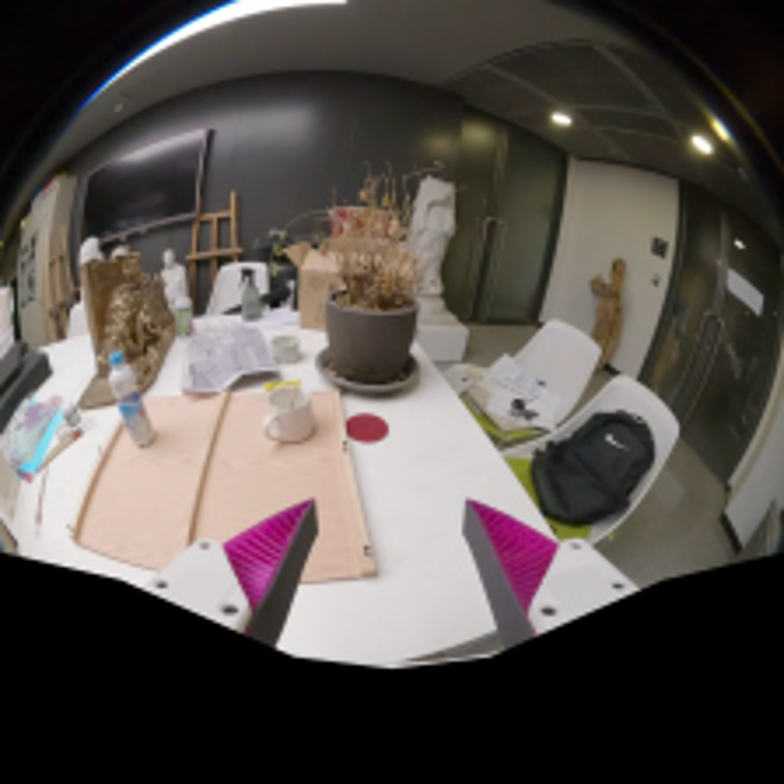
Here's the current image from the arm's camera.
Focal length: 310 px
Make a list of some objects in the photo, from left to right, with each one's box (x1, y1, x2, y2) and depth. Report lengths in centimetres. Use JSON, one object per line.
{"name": "white plaster statue", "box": [161, 248, 189, 308], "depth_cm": 190.4}
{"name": "wooden easel", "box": [186, 192, 242, 304], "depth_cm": 204.4}
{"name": "white chair", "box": [206, 262, 270, 315], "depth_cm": 175.7}
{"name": "white mug", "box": [262, 388, 315, 444], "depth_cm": 53.5}
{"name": "white mug", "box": [273, 336, 301, 364], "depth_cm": 80.0}
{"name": "cardboard box", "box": [298, 252, 343, 332], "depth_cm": 93.8}
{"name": "potted dried plant", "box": [322, 178, 420, 385], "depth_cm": 65.0}
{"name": "red round coaster", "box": [346, 416, 388, 444], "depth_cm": 63.4}
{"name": "white plaster statue", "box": [410, 175, 458, 326], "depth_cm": 215.6}
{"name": "white chair", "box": [444, 318, 602, 424], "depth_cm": 130.8}
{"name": "white chair", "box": [504, 374, 679, 542], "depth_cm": 91.6}
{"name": "black backpack", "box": [532, 410, 654, 525], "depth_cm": 79.3}
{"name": "brown sculpture", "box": [592, 259, 626, 371], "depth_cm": 258.0}

